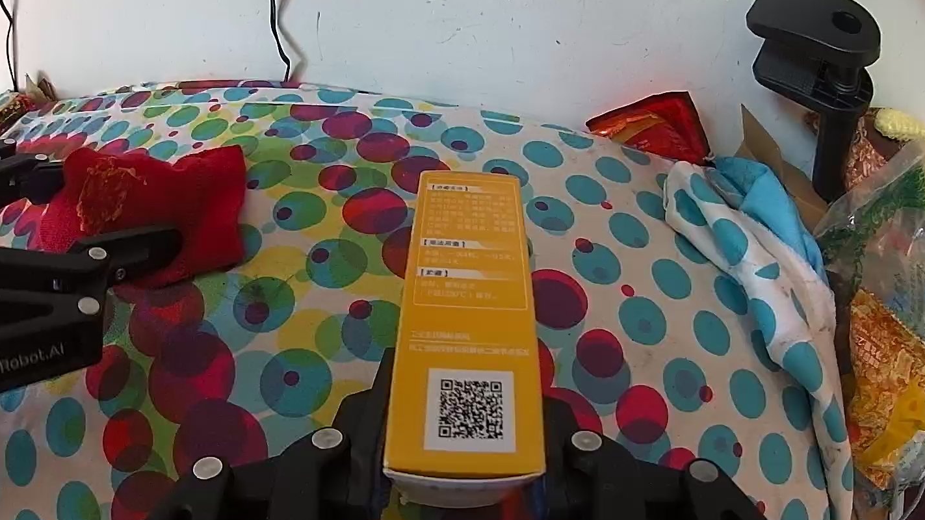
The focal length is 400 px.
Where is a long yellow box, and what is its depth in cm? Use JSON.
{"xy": [465, 410], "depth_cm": 7.2}
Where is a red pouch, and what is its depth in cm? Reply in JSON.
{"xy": [664, 125], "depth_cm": 22.0}
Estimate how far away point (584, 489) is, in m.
0.066
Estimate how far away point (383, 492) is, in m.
0.071
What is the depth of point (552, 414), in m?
0.087
